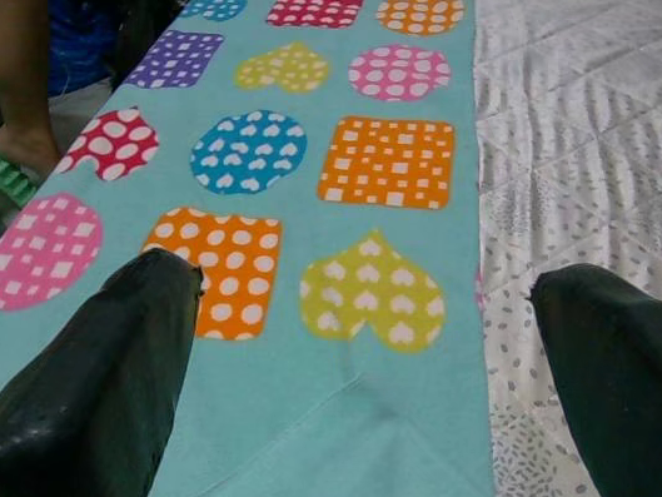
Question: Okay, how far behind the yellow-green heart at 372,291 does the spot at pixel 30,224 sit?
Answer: 7.0 cm.

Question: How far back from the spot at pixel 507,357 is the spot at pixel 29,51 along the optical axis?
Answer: 46.5 cm.

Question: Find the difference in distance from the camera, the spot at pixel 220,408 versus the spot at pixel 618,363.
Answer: 30.6 cm.

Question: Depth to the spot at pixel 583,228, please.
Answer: 47.8 cm.

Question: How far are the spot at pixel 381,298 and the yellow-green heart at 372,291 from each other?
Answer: 1.1 cm.

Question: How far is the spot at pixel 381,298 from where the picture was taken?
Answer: 43.5 cm.

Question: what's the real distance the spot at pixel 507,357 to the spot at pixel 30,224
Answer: 46.8 cm.

